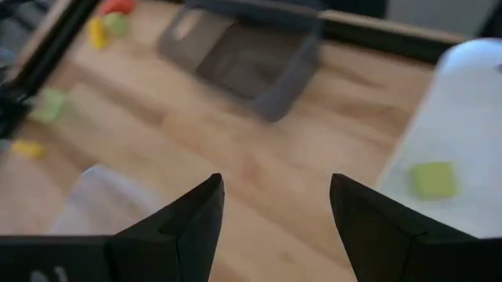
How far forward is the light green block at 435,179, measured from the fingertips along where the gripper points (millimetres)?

About 106 mm.

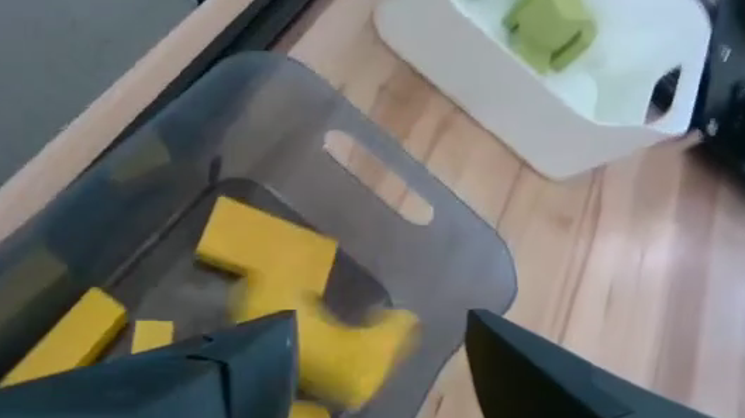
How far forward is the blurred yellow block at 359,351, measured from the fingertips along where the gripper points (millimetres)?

About 62 mm.

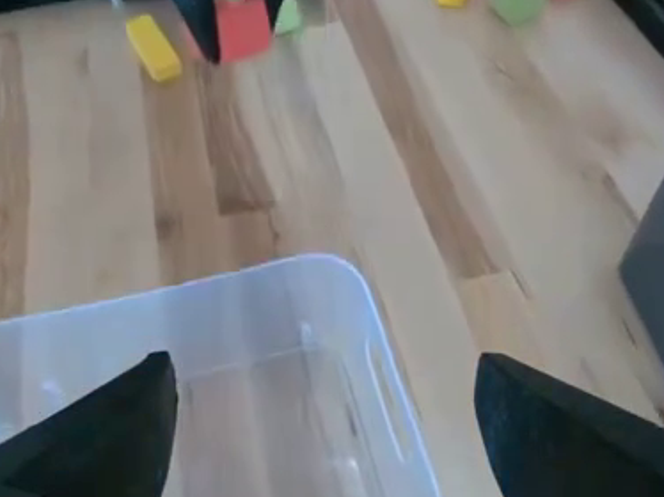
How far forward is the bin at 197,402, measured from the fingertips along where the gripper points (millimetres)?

About 182 mm.

